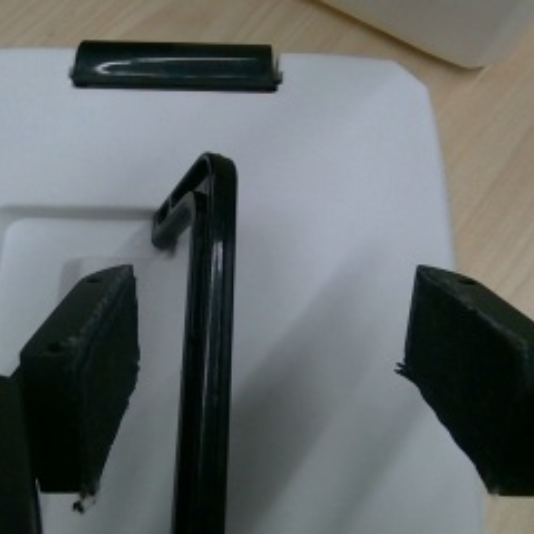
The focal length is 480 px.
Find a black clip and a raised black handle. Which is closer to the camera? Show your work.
Black clip: pixel (174, 63), depth ≈ 16.1 cm
Raised black handle: pixel (210, 323), depth ≈ 9.4 cm
Comparison: 9.4 < 16.1
Closer to the camera: raised black handle
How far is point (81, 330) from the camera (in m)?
0.074
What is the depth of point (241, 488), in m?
0.127
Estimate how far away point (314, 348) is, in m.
0.138
